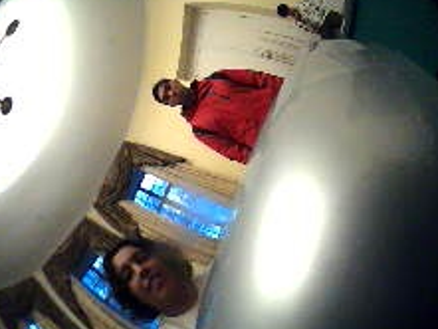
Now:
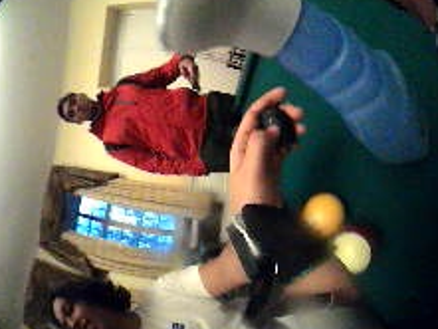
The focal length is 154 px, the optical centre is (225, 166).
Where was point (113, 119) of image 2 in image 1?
[205, 108]
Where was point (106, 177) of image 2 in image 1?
[173, 159]
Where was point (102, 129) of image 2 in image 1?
[193, 115]
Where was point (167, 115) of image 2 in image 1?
[254, 112]
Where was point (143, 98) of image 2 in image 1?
[234, 93]
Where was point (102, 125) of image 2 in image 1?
[193, 111]
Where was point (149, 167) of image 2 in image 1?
[230, 155]
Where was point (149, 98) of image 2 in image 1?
[240, 94]
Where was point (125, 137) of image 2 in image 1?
[214, 125]
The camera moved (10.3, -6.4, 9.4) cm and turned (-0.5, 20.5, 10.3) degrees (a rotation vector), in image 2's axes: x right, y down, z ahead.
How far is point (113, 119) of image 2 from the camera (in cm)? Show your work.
In image 1: (205, 108)
Lens distortion: too large to triangulate
Depth: about 64.5 cm
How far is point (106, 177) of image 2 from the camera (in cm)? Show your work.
In image 1: (173, 159)
Lens distortion: too large to triangulate
Depth: about 201.7 cm
